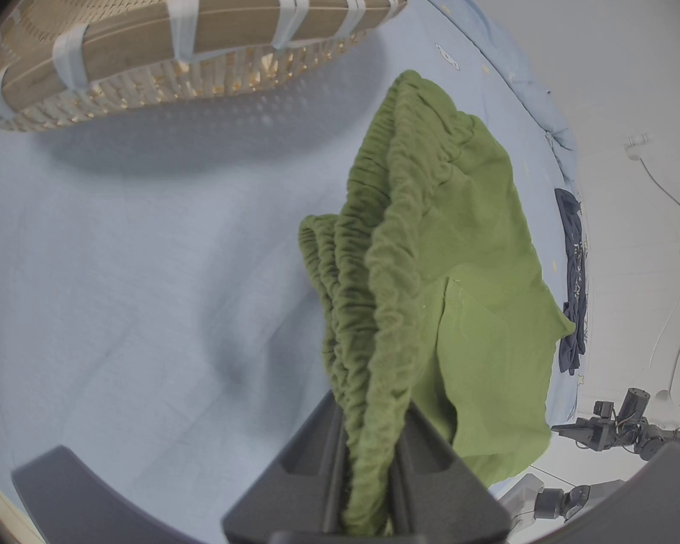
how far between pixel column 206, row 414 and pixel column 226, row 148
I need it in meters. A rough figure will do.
0.13
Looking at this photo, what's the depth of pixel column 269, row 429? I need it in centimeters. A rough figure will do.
10
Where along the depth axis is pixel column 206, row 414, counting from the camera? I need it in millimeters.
84
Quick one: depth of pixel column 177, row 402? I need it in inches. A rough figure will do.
3
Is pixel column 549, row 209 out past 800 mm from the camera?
no
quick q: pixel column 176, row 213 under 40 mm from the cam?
no
